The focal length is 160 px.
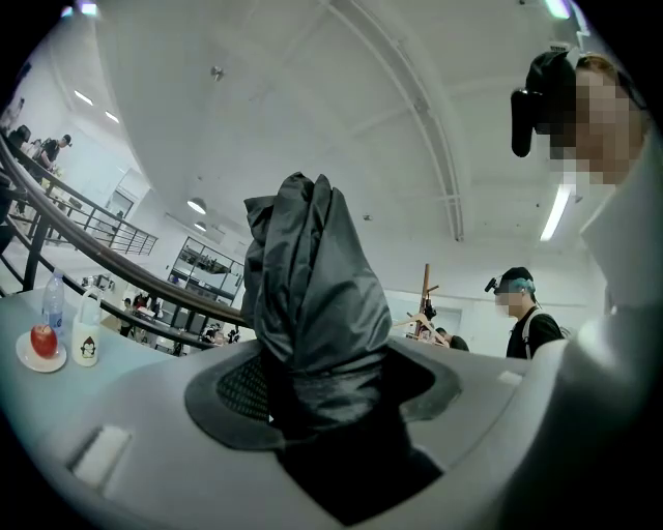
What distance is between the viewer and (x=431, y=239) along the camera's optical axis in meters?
3.42

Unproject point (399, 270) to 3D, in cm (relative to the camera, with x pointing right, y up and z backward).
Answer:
(179.3, -22.8, -372.4)

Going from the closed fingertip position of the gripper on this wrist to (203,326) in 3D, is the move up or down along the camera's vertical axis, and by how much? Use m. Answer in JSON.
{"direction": "down", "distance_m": 3.166}

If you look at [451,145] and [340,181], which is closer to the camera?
[451,145]

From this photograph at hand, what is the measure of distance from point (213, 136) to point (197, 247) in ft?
16.34

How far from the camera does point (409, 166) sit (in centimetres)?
214.8

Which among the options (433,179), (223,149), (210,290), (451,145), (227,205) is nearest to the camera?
(451,145)

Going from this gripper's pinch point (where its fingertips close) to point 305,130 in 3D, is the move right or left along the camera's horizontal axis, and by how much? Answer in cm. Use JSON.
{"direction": "left", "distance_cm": 39.2}

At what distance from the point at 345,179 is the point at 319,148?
2.604ft

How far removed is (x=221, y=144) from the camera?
258.7 cm

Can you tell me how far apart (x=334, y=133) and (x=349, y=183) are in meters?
1.09

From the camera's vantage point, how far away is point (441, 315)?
4.27 metres

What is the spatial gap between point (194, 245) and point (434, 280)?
854.8 centimetres

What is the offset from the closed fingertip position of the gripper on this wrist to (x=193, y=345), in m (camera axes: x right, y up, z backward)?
(-0.673, -0.361, -0.464)

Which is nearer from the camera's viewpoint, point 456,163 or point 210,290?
point 456,163

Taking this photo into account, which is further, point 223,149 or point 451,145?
point 223,149

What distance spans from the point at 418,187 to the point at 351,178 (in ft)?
4.16

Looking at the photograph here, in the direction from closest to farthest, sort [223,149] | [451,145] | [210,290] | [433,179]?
1. [451,145]
2. [433,179]
3. [223,149]
4. [210,290]

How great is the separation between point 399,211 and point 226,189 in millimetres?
4991

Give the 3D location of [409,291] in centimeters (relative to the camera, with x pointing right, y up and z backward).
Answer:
(192.4, -70.3, -340.5)

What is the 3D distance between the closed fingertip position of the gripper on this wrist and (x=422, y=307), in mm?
1090

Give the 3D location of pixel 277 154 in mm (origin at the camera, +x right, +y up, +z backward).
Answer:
(-1047, 2208, -2772)

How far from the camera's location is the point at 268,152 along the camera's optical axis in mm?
2760

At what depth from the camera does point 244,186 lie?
3.92 meters

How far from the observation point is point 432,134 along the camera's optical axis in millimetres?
1418

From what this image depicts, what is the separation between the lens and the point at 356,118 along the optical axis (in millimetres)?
1750

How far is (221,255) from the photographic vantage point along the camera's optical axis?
20.016 ft
